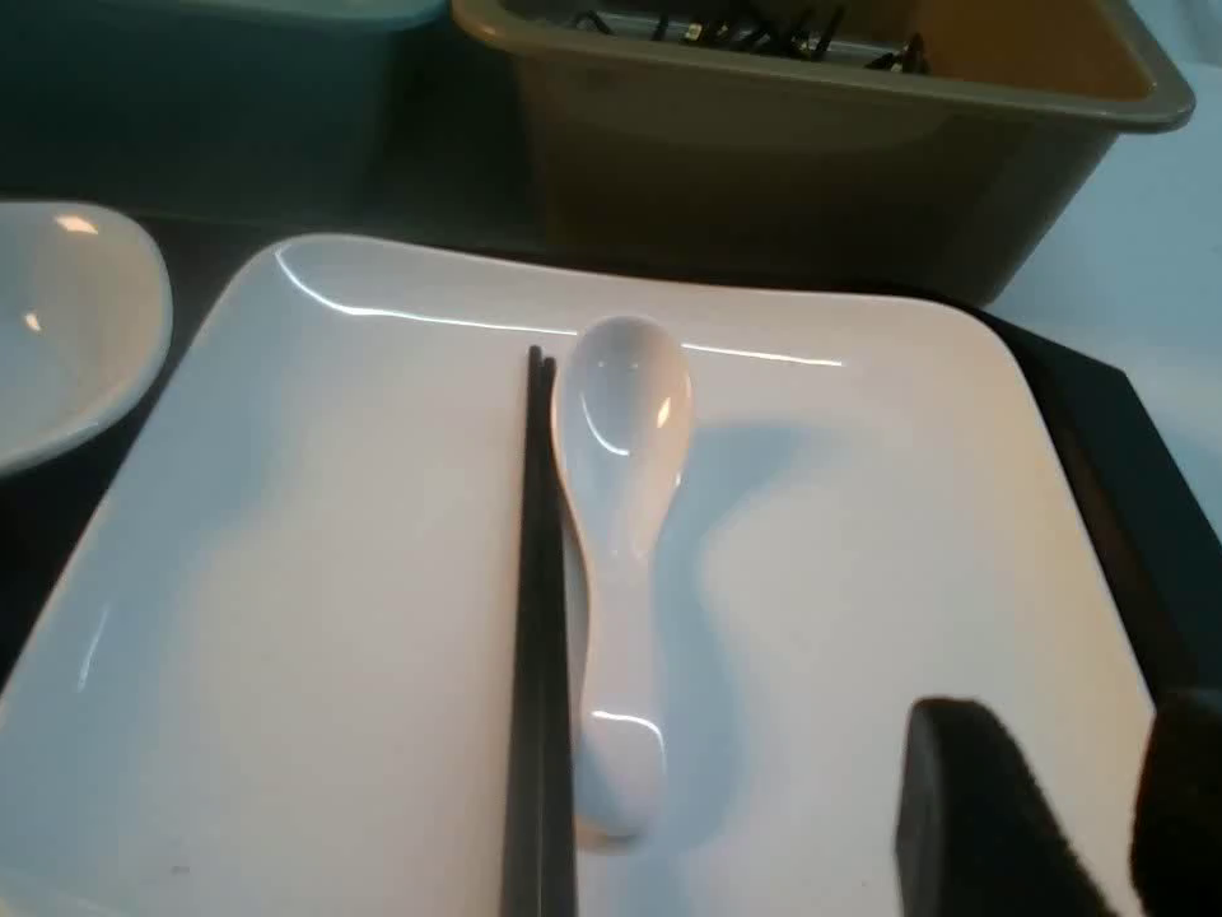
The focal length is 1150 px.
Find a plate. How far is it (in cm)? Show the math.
Location: (322, 572)
Edge pixels: (64, 575), (1102, 575)
Apparent size = 1102 - 64 = 1038 px
True size: about 24.7 cm
Depth = focal length * true size / apparent size = 1150 * 24.7 / 1038 = 27.4 cm
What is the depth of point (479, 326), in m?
0.359
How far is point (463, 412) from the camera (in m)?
0.331
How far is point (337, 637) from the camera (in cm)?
26.6
